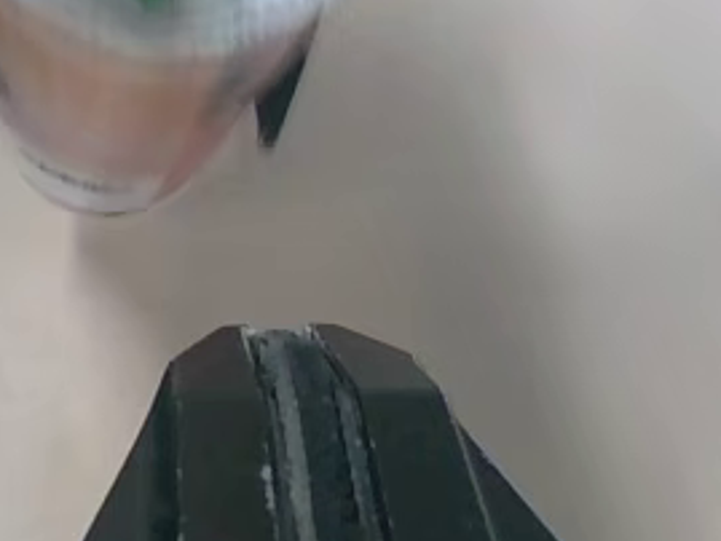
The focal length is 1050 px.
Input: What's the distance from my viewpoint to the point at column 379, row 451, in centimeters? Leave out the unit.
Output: 7.1
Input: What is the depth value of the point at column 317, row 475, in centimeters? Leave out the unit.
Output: 6.9
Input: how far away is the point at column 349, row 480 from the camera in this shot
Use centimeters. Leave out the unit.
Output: 6.9
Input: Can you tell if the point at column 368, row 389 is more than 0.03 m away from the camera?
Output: Yes.
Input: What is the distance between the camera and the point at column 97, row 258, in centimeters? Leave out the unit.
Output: 26.5
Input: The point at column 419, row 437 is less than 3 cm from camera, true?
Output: No.
